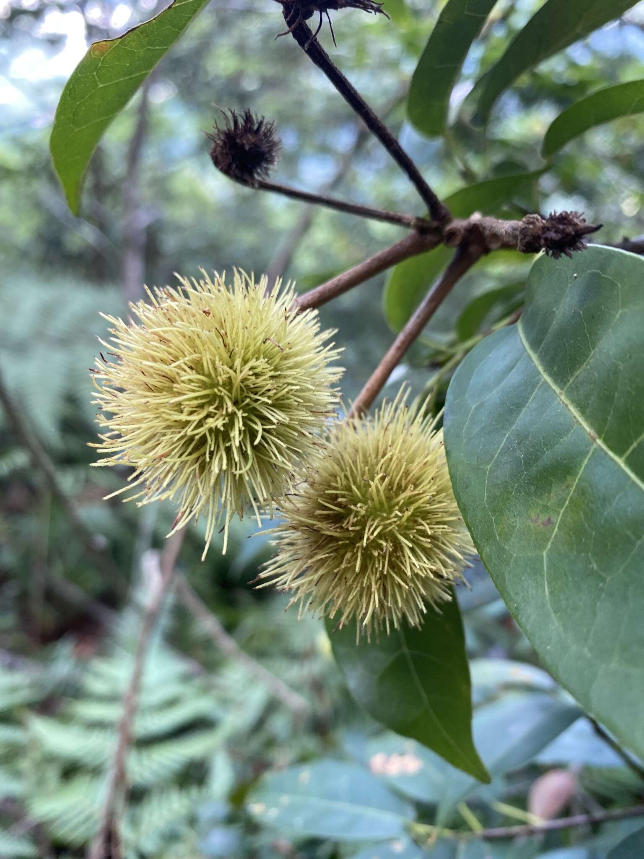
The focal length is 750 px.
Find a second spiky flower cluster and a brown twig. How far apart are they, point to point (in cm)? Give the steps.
Second spiky flower cluster: pixel (373, 524), depth: about 12.6 cm
Brown twig: pixel (367, 116), depth: about 11.0 cm
Offset across the image: about 6.2 cm
Depth offset = 12.6 - 11.0 = 1.6 cm
Straight-line distance = sqrt(offset across the image^2 + depth offset^2) = sqrt(6.2^2 + 1.6^2) = 6.4 cm
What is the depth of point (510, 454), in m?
0.104
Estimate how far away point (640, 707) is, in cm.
8.4
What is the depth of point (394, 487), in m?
0.131
